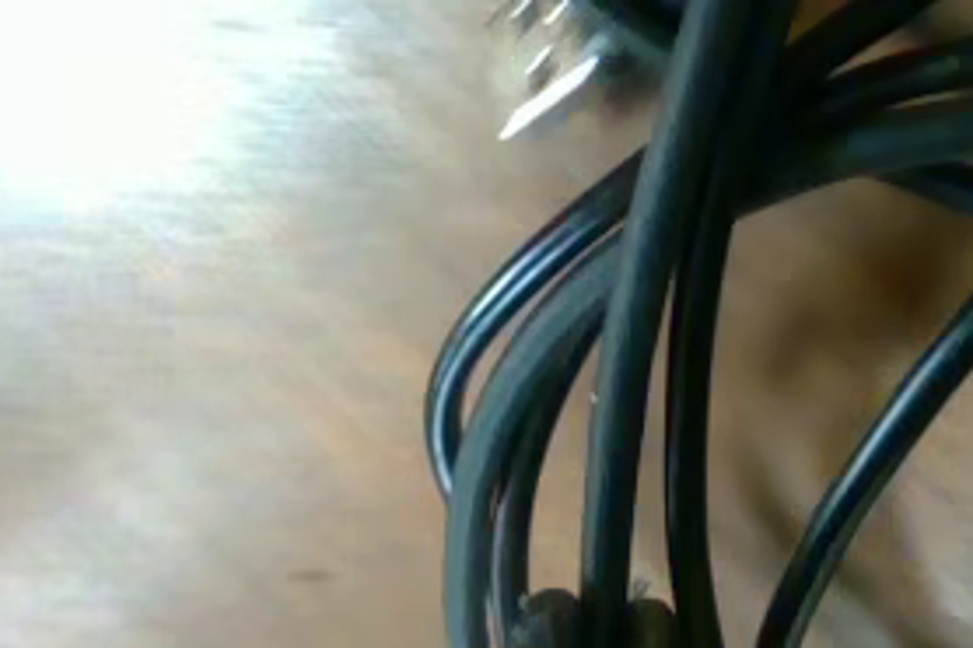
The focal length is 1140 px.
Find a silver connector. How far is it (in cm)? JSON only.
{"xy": [547, 50], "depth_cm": 11.3}
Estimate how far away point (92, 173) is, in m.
0.151
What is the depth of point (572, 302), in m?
0.102
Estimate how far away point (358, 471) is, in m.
0.143
